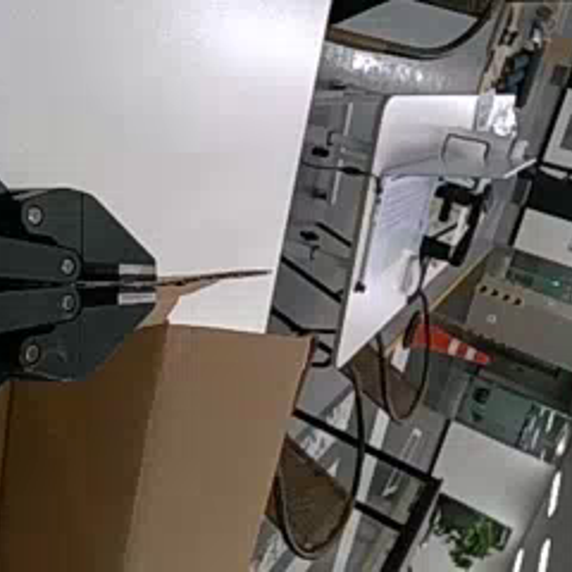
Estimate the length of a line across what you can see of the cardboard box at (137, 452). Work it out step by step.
Physical size ≈ 14.3 cm
Edge pixels: (8, 442), (274, 464)
Size in the image = sqrt((274 - 8)^2 + (464 - 442)^2) = 267 px
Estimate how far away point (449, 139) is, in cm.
128.1
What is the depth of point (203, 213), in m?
0.404
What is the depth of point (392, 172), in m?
1.009
